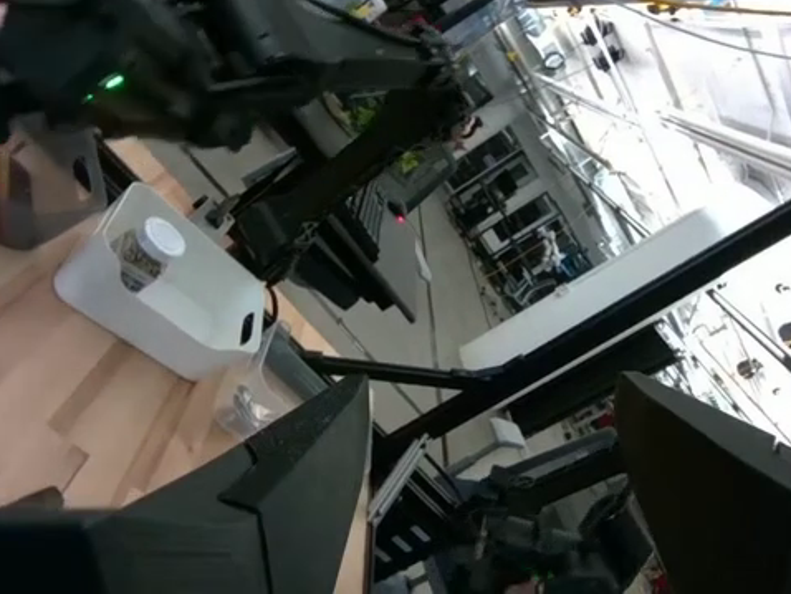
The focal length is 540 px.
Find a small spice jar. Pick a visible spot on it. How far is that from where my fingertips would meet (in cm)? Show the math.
Where the fingertips would meet: pixel (496, 395), depth ~ 11.0 cm
Small spice jar: pixel (149, 245), depth ~ 48.8 cm
Ahead = object depth - fingertip depth = 48.8 - 11.0 = 37.8 cm
Right of the fingertips ~ -28.2 cm
Down from the fingertips ~ -7.0 cm
Straight-line distance = sqrt(ahead**2 + right**2 + down**2) = sqrt(37.8**2 + (-28.2)**2 + (-7.0)**2) = 47.7 cm
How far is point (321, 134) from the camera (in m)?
1.096
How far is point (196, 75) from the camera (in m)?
0.319
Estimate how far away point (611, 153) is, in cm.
487.3
